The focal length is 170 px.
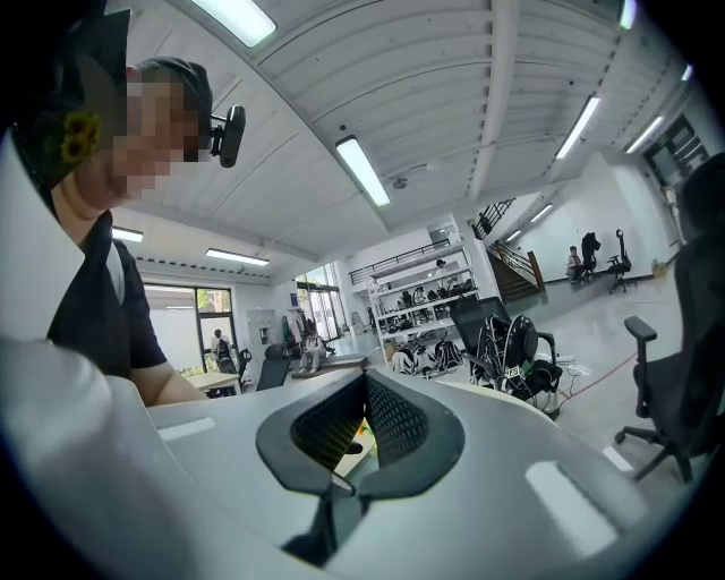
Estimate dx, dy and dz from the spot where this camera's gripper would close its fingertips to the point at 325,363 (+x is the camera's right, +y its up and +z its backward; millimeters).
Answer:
(-923, -1802, -3723)

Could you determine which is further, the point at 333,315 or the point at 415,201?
the point at 333,315

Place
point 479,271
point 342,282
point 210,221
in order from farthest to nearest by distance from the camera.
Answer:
1. point 342,282
2. point 479,271
3. point 210,221

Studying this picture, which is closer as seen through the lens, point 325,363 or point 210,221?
point 210,221

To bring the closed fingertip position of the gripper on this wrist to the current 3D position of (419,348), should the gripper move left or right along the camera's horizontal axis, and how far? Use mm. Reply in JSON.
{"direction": "right", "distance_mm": 870}

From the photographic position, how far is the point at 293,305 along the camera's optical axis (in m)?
5.128

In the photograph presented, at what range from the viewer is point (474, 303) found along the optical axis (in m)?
1.271

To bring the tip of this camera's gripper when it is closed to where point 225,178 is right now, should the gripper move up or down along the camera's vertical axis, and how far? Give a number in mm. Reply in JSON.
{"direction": "up", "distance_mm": 1275}

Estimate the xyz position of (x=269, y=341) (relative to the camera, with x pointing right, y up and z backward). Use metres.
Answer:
(-2.469, -1.446, -3.967)

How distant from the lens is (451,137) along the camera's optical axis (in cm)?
161.1

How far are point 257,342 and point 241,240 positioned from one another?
2520 mm

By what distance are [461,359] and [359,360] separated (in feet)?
6.850

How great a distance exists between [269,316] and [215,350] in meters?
1.562

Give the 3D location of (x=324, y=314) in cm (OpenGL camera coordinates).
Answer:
(-126.7, -90.8, -528.5)

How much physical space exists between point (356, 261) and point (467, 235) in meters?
3.603

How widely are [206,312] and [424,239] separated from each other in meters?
6.405

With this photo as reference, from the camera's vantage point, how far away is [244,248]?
3.020 meters

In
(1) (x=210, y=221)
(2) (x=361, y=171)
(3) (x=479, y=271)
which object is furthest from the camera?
(3) (x=479, y=271)

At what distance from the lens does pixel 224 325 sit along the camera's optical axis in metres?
3.566

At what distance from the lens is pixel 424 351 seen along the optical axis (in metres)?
2.472

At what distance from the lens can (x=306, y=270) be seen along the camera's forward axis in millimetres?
4375

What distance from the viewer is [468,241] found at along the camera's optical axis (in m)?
2.969

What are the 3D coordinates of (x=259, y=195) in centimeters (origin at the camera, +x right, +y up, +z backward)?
(-137.0, 118.6, -188.2)

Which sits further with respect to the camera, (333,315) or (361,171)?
(333,315)

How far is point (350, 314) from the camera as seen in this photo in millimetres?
5273

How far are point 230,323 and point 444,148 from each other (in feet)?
18.676

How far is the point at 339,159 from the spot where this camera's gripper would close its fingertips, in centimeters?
209.5
